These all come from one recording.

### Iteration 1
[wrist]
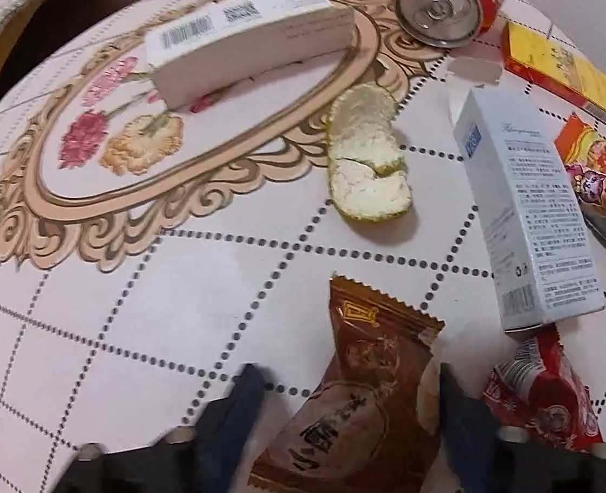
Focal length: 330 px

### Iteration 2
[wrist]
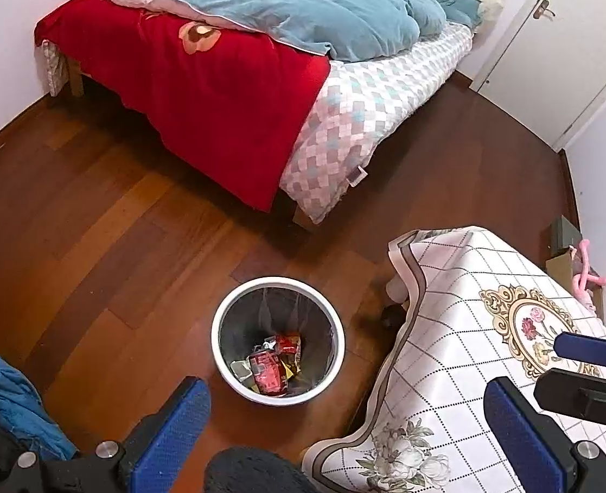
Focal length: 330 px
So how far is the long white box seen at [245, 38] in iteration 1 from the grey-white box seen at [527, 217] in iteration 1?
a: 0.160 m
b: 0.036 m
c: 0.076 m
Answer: a
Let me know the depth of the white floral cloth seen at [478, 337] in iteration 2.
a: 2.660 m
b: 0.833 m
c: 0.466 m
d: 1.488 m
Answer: c
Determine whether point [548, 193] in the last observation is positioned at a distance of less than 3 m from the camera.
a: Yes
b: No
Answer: a
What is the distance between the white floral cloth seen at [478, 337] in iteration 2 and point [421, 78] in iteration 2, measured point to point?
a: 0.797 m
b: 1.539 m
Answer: a
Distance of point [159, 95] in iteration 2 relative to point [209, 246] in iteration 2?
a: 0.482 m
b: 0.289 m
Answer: a
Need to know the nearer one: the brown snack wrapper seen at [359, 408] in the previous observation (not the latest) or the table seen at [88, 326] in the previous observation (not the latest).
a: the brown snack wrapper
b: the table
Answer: a
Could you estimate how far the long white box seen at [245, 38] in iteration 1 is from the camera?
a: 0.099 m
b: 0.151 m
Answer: b
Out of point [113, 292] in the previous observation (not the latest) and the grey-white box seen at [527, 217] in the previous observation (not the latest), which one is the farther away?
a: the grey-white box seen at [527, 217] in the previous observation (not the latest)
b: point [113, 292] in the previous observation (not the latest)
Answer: b
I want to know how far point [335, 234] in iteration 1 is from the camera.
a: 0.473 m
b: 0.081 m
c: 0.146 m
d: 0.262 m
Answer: c
